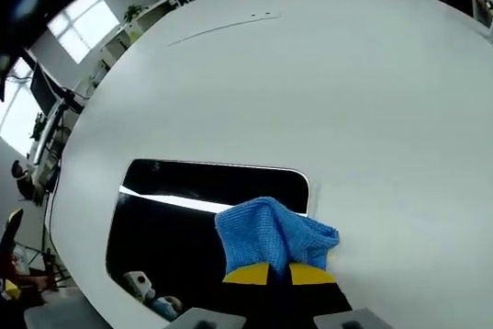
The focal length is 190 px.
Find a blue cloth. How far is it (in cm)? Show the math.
Location: (259, 230)
Edges: (222, 243), (331, 227)
Size in pixels = √((331 - 222)² + (243 - 227)²) = 110 px
Actual size ≈ 6.9 cm
Depth = focal length · actual size / size in pixels = 190 · 6.9 / 110 = 11.9 cm
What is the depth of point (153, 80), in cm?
28.5
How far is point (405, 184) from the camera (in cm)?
13.3
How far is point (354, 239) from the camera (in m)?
0.129
